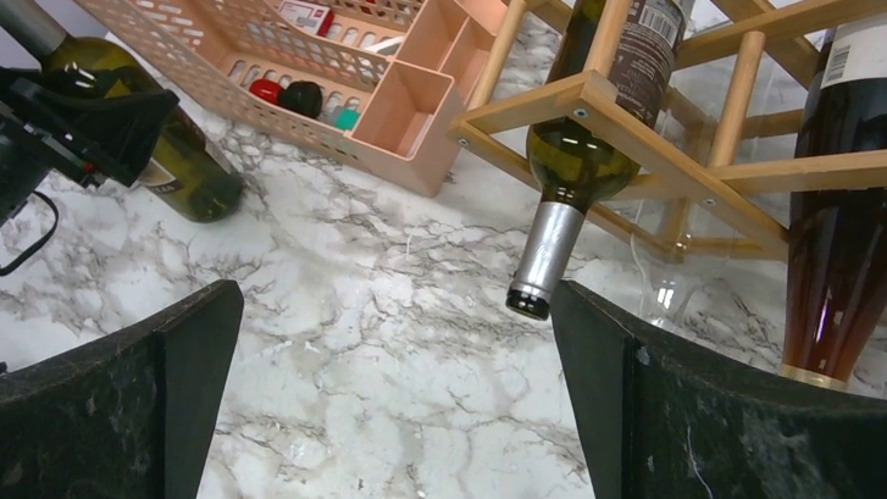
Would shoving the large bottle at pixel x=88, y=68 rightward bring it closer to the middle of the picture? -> Yes.
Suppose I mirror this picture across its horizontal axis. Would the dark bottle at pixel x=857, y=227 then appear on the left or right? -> Right.
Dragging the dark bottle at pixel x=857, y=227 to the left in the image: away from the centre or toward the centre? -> Toward the centre.
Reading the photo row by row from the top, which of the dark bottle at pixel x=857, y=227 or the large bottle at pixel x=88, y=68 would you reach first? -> The large bottle.
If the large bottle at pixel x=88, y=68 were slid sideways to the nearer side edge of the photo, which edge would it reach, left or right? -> Left.
